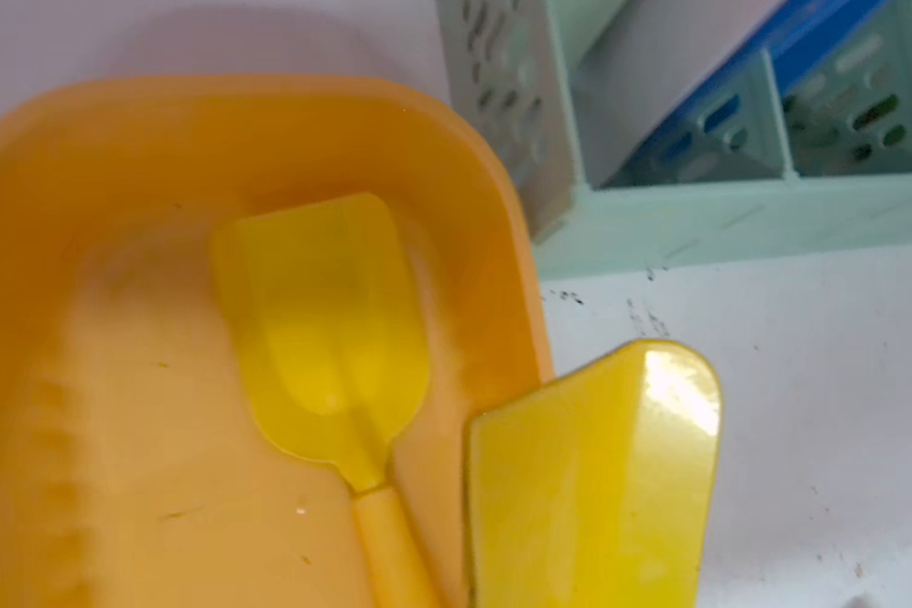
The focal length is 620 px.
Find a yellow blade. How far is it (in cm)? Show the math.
Location: (313, 277)
Opposite edges: (240, 369), (423, 327)
Apparent size = √((423 − 240)² + (369 − 327)²) = 188 px
Real size ≈ 6.6 cm
Depth = focal length × real size / apparent size = 620 × 6.6 / 188 = 21.8 cm
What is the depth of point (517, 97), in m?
0.211
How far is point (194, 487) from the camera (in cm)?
22.1
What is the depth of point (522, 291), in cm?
19.9
